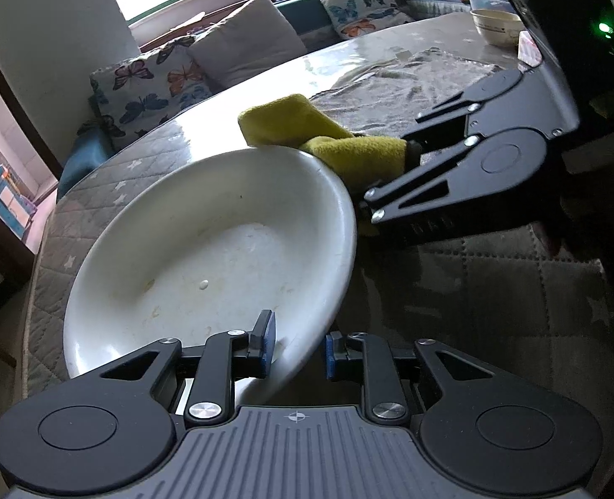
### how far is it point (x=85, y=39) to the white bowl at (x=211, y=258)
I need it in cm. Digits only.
185.8

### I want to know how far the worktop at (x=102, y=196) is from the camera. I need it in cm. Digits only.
39.1

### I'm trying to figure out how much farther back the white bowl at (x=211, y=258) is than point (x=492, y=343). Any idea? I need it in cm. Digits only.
7.8

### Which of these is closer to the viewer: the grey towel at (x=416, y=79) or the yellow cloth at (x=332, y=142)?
yellow cloth

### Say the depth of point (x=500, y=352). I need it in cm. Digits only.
13.9

